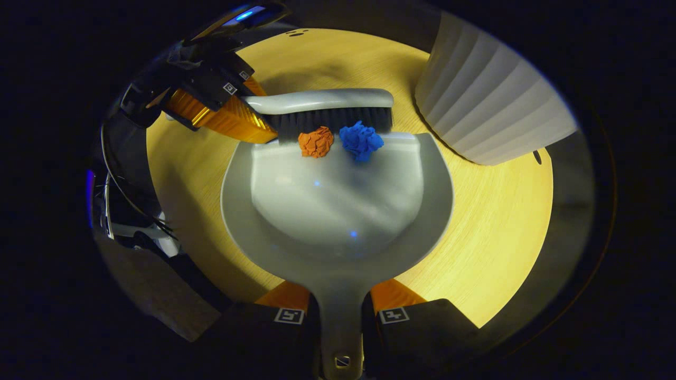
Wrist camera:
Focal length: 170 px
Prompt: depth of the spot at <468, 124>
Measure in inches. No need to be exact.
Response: Maybe 5 inches.

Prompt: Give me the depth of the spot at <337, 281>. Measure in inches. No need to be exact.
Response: It's 4 inches away.

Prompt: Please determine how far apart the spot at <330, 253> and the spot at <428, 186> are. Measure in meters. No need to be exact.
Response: About 0.12 meters.

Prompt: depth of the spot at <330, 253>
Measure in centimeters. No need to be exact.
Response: Its depth is about 14 centimeters.

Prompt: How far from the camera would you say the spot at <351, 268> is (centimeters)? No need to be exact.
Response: Maybe 12 centimeters.

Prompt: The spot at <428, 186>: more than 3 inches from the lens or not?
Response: Yes

